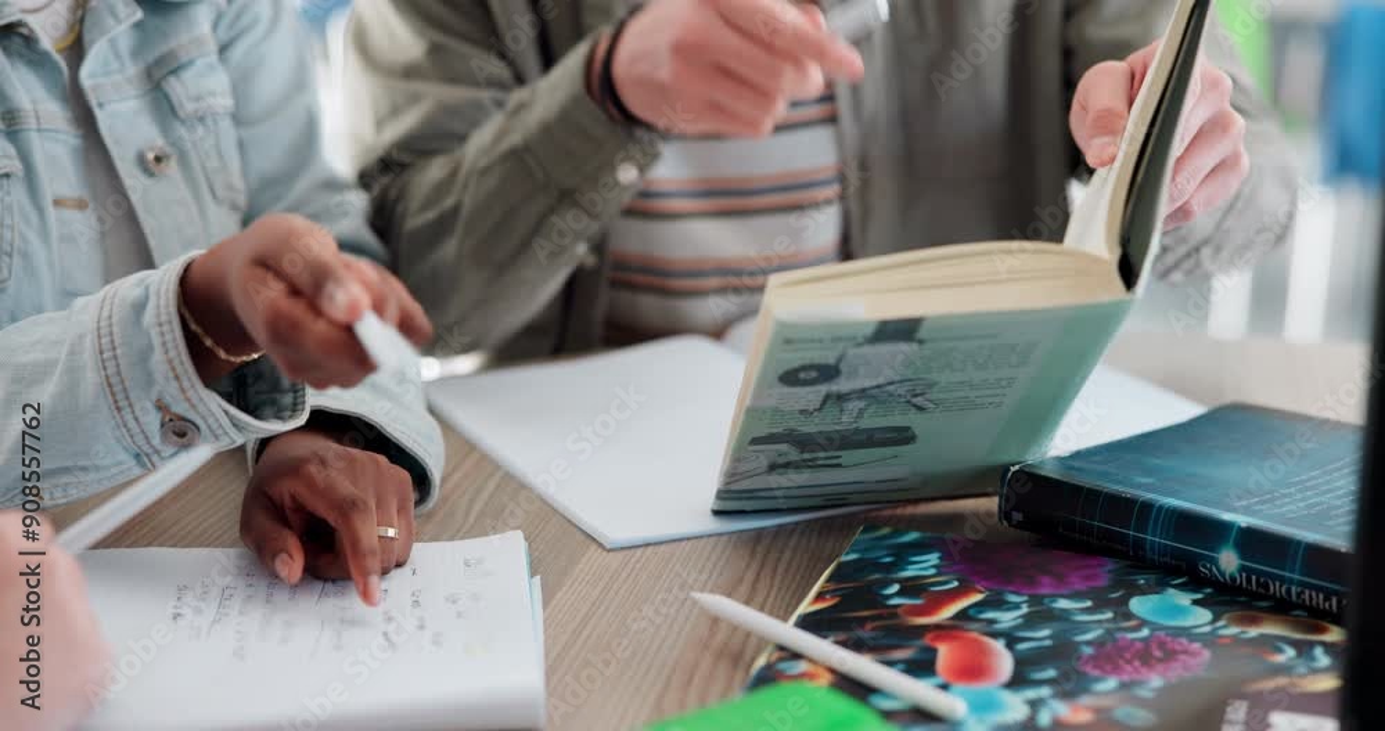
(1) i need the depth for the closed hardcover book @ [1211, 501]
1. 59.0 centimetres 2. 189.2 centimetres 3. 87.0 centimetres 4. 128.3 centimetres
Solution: 3
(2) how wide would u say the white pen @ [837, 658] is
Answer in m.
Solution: 0.009 metres
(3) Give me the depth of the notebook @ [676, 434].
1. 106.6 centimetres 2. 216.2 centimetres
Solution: 1
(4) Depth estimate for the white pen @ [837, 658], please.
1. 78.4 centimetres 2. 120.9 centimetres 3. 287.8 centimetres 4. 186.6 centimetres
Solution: 1
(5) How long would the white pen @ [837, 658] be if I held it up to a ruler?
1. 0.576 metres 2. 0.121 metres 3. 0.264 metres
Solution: 2
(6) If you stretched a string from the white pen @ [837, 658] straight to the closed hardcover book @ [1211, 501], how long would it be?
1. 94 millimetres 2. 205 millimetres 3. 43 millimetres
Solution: 2
